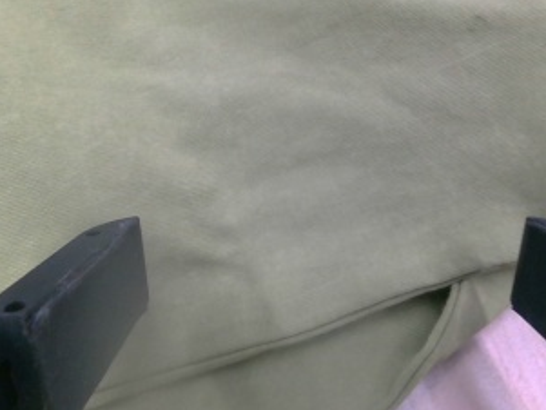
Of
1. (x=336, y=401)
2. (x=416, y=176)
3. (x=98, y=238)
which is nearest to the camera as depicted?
(x=98, y=238)

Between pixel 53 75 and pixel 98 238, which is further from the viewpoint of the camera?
pixel 53 75

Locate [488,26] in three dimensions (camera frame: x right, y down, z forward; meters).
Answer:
(0.064, -0.053, 0.113)

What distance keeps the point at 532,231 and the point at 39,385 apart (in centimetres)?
9.2

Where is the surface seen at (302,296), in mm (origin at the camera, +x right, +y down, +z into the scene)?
(9, 27, 115)

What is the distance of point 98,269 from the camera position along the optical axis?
0.073m

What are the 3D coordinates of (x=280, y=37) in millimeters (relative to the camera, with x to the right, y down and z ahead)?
(3, -55, 128)

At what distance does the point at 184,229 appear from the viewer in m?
0.125

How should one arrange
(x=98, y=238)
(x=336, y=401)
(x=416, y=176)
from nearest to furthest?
(x=98, y=238)
(x=336, y=401)
(x=416, y=176)

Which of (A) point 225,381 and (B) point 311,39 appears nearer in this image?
(A) point 225,381

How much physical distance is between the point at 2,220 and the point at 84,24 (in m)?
0.066

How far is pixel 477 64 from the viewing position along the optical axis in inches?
4.53

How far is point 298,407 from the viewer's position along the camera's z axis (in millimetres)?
101

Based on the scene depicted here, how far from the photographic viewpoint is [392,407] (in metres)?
0.099

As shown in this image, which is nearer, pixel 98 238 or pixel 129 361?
pixel 98 238

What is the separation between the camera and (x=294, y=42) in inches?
5.01

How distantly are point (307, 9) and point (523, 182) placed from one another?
3.33 inches

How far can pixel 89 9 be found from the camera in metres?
0.131

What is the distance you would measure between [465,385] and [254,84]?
109 mm

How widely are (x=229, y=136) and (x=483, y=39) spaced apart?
0.082m

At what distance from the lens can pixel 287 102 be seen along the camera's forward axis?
0.125 meters

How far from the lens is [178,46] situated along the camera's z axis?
0.131 meters

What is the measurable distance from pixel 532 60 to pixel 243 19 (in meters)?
0.090
